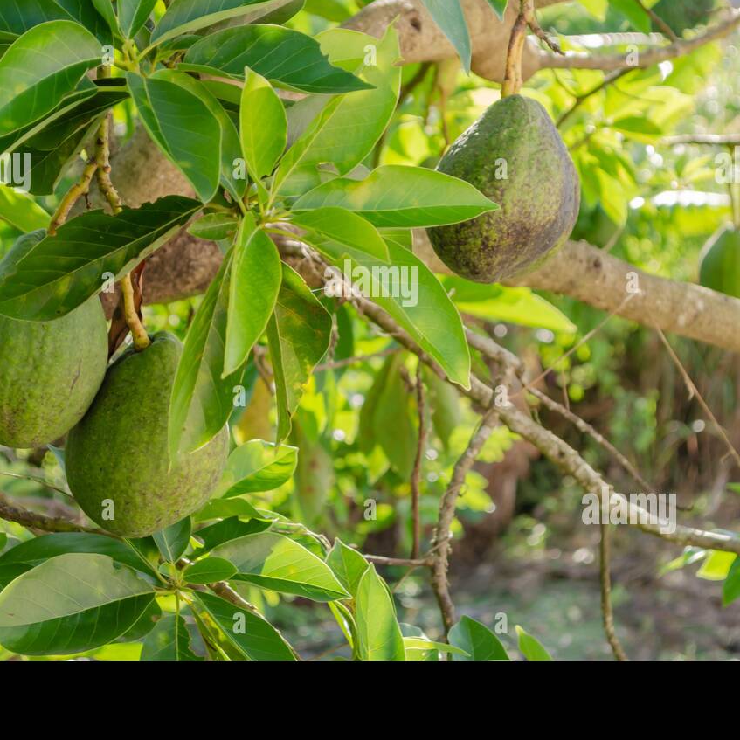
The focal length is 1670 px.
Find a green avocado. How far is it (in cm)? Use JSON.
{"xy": [24, 363], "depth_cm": 97.7}
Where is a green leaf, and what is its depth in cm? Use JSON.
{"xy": [86, 259], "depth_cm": 93.9}
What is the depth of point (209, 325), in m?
0.934
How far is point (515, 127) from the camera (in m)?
1.072
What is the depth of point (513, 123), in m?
1.071
